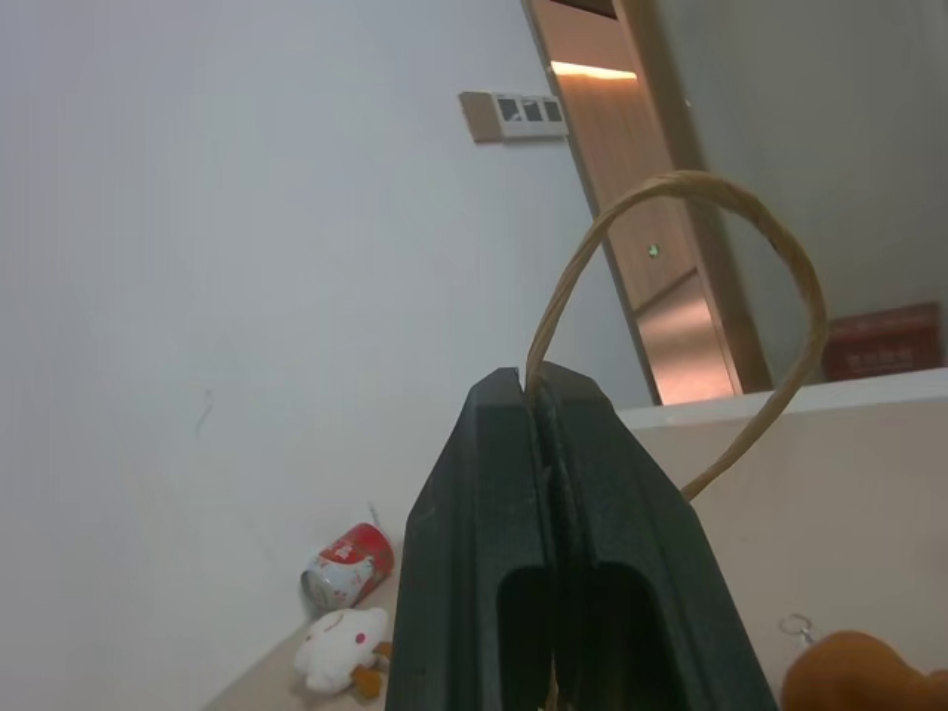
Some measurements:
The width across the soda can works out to 2.4 in.
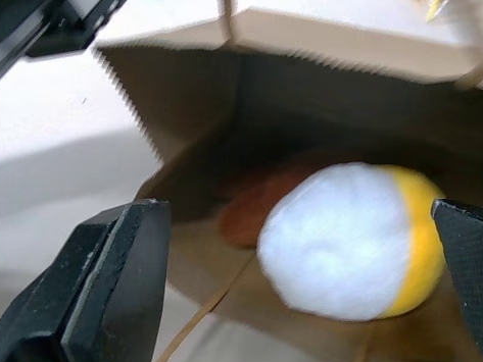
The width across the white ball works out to 2.3 in.
